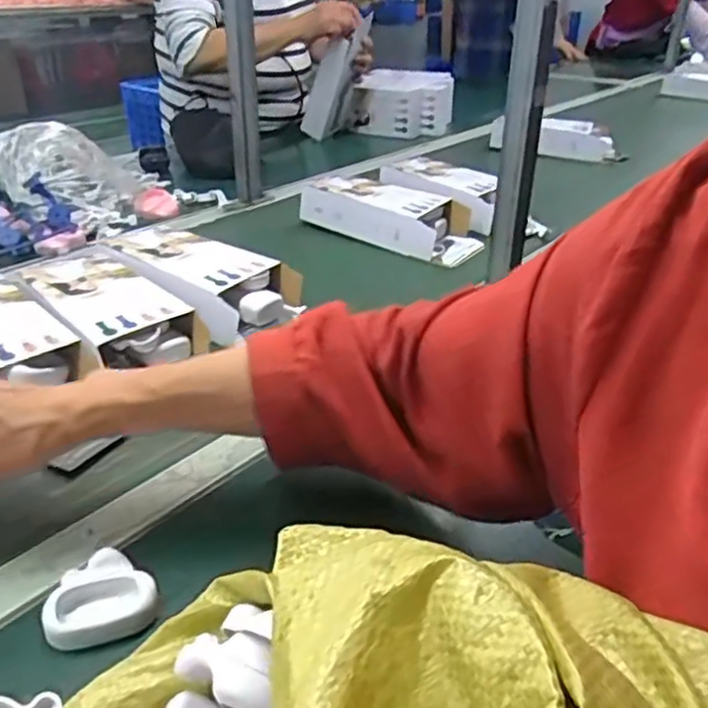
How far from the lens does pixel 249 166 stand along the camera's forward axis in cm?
100.6

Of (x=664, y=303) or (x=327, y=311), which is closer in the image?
(x=664, y=303)

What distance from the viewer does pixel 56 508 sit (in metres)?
0.49

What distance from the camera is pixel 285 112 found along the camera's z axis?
1.44 m

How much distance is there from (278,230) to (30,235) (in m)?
0.32

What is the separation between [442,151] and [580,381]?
45.64 inches

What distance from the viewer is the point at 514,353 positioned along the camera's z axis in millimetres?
340

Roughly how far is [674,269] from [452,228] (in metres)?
0.69

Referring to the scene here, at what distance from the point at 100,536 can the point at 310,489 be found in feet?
0.48

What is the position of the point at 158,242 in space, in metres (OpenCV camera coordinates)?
(-0.216, -0.124, 0.754)

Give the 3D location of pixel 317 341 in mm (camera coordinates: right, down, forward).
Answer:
(-23, -8, 427)

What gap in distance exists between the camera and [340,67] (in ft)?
4.22

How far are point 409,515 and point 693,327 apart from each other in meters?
0.28

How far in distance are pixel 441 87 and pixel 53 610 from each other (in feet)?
4.20

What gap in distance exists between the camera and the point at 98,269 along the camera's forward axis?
2.273ft

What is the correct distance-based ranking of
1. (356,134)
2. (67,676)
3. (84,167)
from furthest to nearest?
(356,134) > (84,167) > (67,676)

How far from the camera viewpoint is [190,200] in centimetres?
101.4

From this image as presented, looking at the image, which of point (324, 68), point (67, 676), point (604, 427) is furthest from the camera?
point (324, 68)

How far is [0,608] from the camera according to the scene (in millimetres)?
398

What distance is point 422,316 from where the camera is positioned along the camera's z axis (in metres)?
0.41

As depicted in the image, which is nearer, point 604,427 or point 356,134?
point 604,427

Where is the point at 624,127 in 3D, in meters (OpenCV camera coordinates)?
(0.720, -0.604, 1.810)

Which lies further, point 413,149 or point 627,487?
point 413,149
